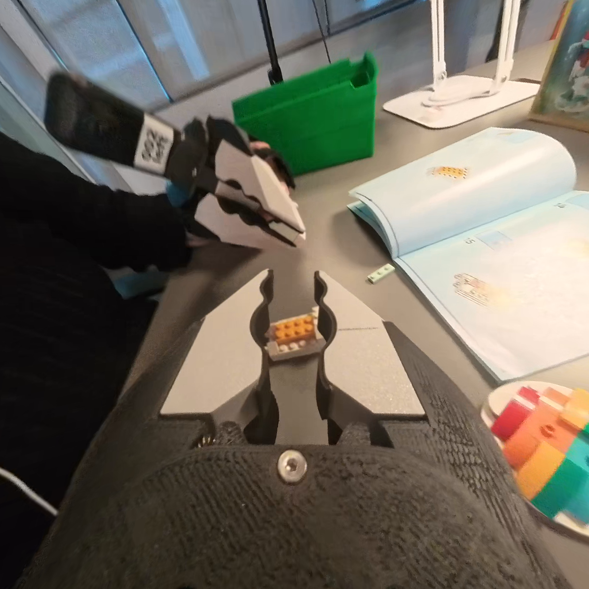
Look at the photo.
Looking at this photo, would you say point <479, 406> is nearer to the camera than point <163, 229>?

yes

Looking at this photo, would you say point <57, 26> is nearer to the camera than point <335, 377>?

no

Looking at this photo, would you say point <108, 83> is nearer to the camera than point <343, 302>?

no

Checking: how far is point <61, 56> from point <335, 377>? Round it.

350 centimeters or so.

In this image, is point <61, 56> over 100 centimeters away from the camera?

yes

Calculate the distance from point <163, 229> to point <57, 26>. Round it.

It's about 314 centimeters.

